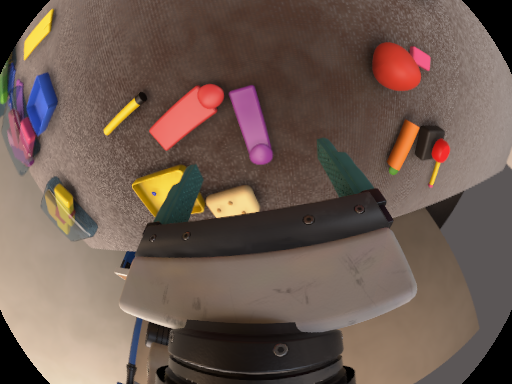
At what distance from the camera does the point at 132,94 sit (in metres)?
0.181

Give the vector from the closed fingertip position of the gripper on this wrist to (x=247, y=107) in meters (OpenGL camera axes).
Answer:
(-0.011, 0.081, -0.053)

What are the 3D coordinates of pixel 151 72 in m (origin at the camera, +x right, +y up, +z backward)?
(-0.147, 0.168, -0.165)

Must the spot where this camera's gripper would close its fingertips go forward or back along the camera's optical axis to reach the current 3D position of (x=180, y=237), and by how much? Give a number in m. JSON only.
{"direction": "back", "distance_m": 0.083}

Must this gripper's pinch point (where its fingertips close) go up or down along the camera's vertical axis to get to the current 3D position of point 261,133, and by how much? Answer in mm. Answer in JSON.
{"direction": "up", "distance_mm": 52}

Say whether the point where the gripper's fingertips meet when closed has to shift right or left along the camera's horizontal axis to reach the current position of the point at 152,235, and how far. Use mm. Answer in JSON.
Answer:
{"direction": "left", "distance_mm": 51}

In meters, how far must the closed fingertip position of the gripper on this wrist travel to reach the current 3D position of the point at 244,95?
0.104

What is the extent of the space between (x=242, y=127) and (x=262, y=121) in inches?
1.13

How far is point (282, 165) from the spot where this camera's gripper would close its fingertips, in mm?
129

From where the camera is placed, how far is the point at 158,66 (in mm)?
161

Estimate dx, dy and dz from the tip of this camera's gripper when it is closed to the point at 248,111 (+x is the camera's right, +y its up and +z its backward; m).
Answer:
(-0.010, 0.077, -0.057)

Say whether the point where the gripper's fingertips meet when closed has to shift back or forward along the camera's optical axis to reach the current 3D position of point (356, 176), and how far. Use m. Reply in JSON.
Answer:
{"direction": "back", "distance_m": 0.062}

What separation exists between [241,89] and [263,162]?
0.362 ft

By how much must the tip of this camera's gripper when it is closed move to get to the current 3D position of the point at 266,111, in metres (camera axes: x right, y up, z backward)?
(0.014, 0.081, -0.064)

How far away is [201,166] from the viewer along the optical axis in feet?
0.890

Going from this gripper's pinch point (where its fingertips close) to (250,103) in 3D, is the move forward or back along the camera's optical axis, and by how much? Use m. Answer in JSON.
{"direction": "forward", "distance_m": 0.050}

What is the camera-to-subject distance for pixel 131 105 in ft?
0.586

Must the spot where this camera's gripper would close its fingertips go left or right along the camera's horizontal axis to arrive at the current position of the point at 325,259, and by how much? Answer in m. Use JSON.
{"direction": "right", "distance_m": 0.021}

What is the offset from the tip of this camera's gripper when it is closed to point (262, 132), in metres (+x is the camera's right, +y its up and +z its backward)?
(0.009, 0.054, -0.077)
